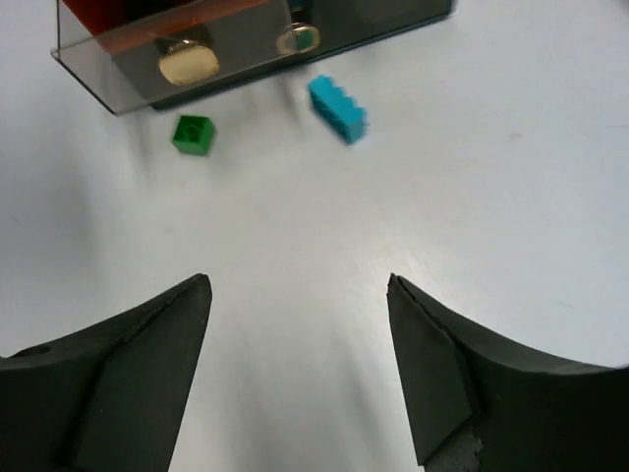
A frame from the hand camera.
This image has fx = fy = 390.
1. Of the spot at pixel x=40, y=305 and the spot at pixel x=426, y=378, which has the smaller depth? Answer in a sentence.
Between the spot at pixel x=40, y=305 and the spot at pixel x=426, y=378, the lens is nearest to the spot at pixel x=426, y=378.
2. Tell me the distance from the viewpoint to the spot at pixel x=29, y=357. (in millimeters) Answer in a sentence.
From the lens, the spot at pixel x=29, y=357 is about 71mm away.
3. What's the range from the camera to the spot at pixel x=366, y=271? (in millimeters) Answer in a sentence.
The spot at pixel x=366, y=271 has a depth from the camera of 324mm.
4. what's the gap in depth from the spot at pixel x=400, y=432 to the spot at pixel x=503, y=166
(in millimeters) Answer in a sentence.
Depth-wise, the spot at pixel x=503, y=166 exceeds the spot at pixel x=400, y=432 by 56mm.
